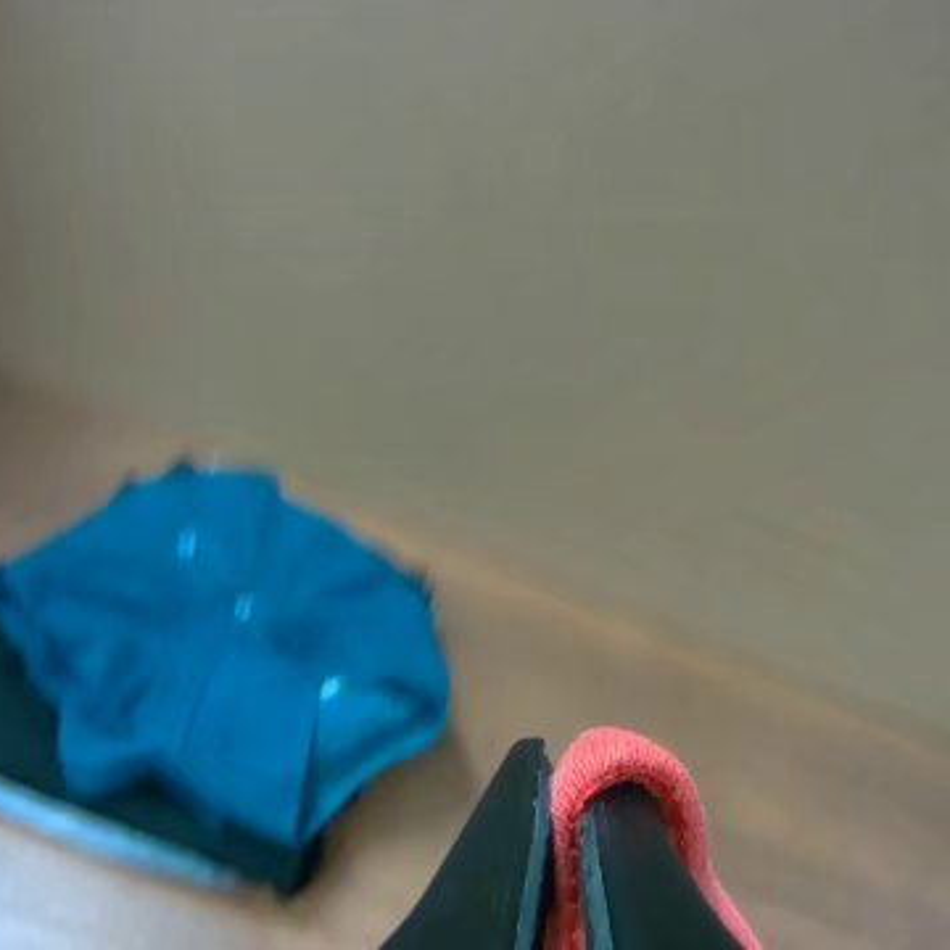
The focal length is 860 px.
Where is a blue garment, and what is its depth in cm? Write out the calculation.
Pixel: (222, 637)
Edge pixels: (61, 761), (383, 559)
Span in pixels = √((383 - 61)² + (761 - 559)²) = 380 px
Actual span ≈ 23.6 cm
Depth = focal length · actual span / span in pixels = 860 · 23.6 / 380 = 53.4 cm
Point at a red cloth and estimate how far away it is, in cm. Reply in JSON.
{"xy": [610, 756], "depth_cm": 8.6}
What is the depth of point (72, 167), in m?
0.662
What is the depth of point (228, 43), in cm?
58.2
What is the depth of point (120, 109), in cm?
62.6
